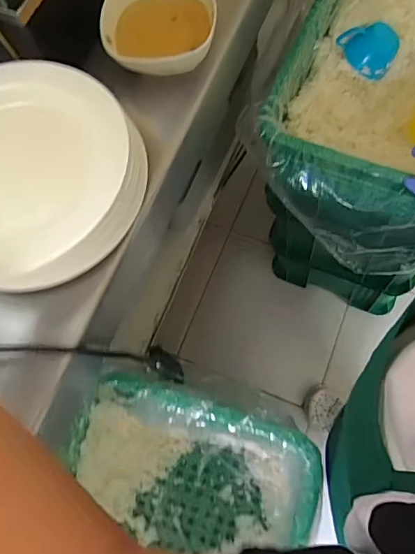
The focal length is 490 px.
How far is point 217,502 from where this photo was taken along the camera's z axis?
2.662ft

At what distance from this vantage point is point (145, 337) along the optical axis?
0.99 m

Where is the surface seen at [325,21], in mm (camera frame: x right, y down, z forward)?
(203, -441, 802)

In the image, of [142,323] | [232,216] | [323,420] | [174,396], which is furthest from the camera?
[232,216]

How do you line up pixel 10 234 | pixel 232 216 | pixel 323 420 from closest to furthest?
pixel 10 234 < pixel 323 420 < pixel 232 216

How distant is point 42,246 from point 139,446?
42.5 cm

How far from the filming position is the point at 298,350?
1507 mm

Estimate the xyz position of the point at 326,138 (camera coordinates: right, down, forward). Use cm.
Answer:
(19.2, -22.3, 76.4)

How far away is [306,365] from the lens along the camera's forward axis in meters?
1.49

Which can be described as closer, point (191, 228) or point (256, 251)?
point (191, 228)

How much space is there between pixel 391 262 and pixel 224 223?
0.74 meters

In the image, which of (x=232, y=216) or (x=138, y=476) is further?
(x=232, y=216)

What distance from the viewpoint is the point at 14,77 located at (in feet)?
1.77

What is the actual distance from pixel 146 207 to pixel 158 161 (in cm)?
5.7

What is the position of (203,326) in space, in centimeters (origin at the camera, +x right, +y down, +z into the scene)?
(-0.9, 14.2, 148.3)

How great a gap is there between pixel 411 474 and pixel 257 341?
4.139ft

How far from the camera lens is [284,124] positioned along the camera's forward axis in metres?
0.80

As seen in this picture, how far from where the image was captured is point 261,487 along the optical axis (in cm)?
79.7

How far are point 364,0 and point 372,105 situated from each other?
17.9 centimetres

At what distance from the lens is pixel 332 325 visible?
1.51 m

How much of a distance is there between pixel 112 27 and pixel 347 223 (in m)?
0.42

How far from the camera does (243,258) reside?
1496mm

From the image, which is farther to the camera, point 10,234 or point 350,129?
point 350,129
